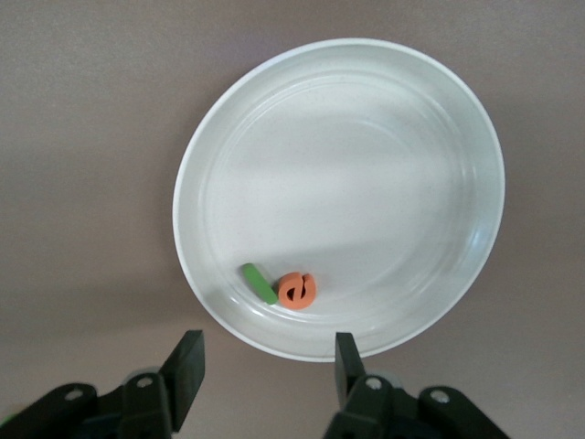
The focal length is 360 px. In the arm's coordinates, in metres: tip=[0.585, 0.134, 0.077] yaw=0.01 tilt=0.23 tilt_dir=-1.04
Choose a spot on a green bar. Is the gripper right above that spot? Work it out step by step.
Green bar: at (257, 281)
Where the gripper would land: (264, 279)
Offset right in the picture ≈ -0.005 m
Offset up in the picture ≈ 0.000 m
Picture right, in the arm's axes = (cos(yaw), sin(yaw)) = (cos(0.01), sin(0.01)) = (1.000, 0.010)
Picture up, in the arm's axes = (-sin(yaw), cos(yaw)) = (-0.010, 1.000)
Move = offset right * picture right + offset up * picture up = -0.005 * (1.000, 0.010) + 0.000 * (-0.010, 1.000) = (-0.005, 0.000) m
Goal = tip + move = (0.585, 0.134) + (-0.005, 0.000) = (0.580, 0.134) m
Distance to move = sqrt((-0.005)^2 + 0.000^2) = 0.005 m
Lined up (within 0.02 m)? 0.005 < 0.02, so yes
